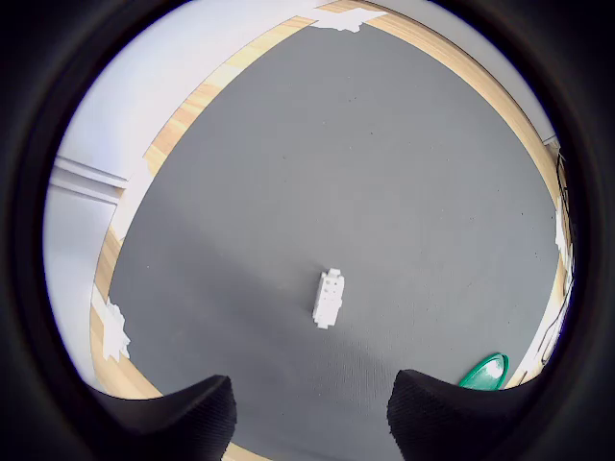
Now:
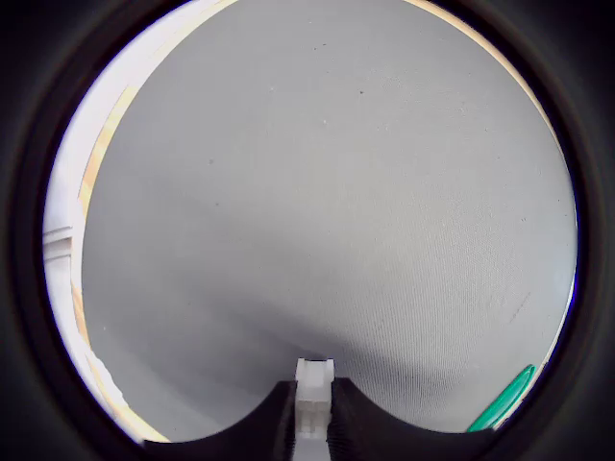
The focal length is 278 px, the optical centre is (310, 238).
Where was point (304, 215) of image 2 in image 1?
[333, 195]
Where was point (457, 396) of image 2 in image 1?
[425, 345]
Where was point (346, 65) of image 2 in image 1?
[366, 116]
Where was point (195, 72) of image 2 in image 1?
[271, 97]
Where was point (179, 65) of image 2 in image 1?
[256, 86]
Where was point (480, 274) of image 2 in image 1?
[433, 245]
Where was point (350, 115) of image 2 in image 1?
[363, 147]
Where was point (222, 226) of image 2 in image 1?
[286, 195]
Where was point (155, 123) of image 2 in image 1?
[240, 124]
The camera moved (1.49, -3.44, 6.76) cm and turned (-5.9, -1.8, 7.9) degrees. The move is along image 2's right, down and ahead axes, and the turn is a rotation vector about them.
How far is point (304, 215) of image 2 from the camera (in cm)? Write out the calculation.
Match in image 1: (333, 195)
Lens distortion: small
Without the rotation = (333, 195) rotated by (5.9, 1.8, -7.9) degrees = (334, 162)
Shift in y = 162 - 215 = -53 px
Pixels from centre = 162 - 238 = -76 px
Depth = (focal length * move down - pixels from centre * move ahead) / shift = (278 * (-3.44) - (-76) * 6.76) / (-53) = (-956.32 - (-513.76)) / (-53) = -442.56 / (-53) = 8.4 cm
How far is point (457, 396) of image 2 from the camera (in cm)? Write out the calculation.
Match in image 1: (425, 345)
Lens distortion: too large to triangulate
Depth: about 8.2 cm
